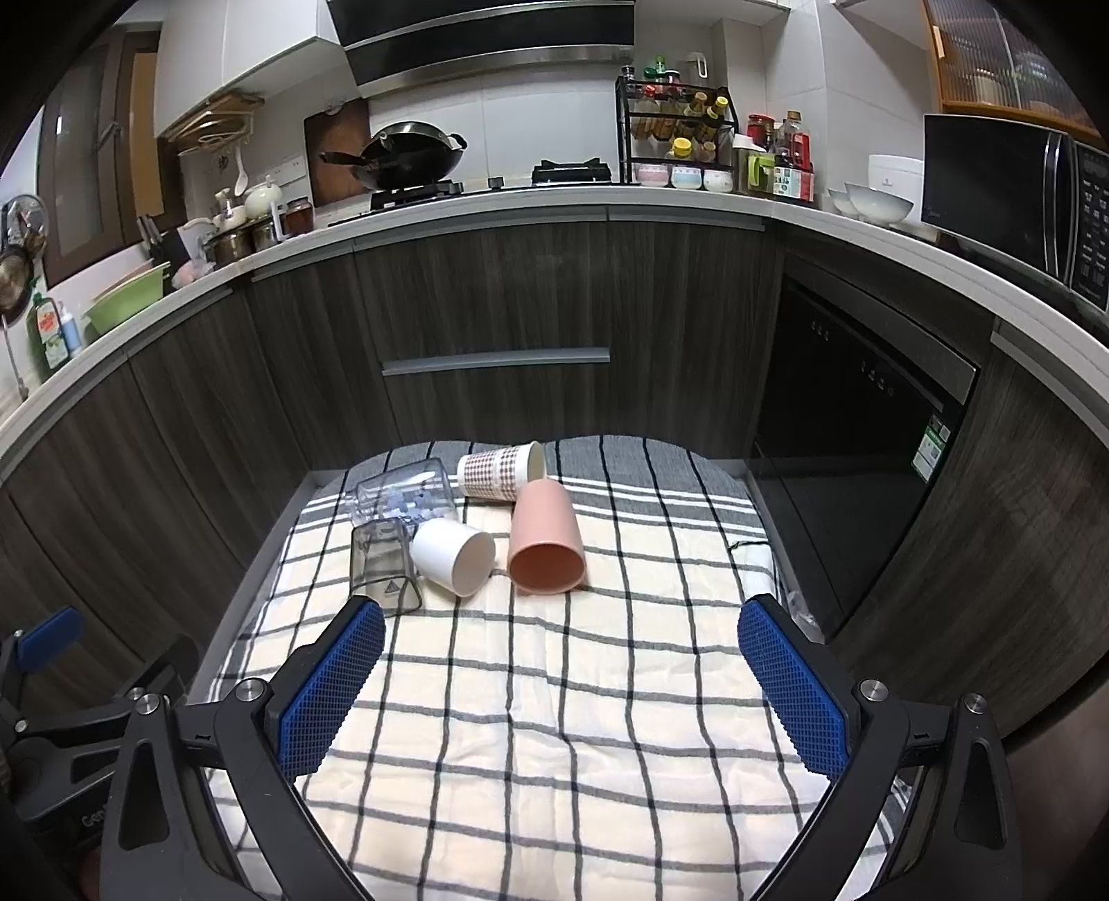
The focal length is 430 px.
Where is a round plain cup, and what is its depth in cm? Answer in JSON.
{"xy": [455, 556], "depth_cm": 38.1}
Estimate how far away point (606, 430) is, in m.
1.153
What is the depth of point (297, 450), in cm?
120.9
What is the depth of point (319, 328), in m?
0.966
